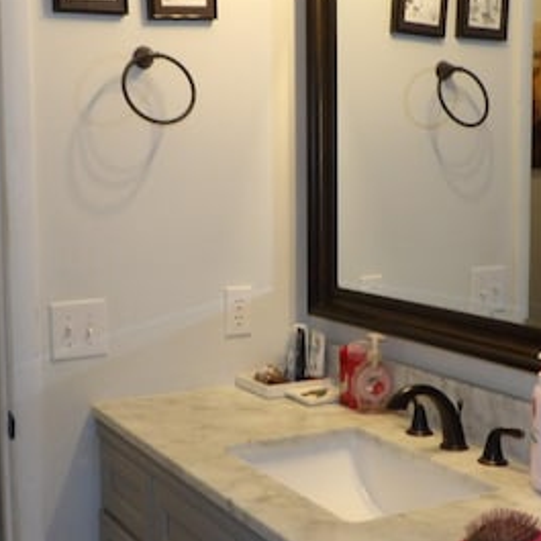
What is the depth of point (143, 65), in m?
2.090
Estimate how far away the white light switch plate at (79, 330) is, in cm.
209.0
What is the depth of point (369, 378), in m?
2.031
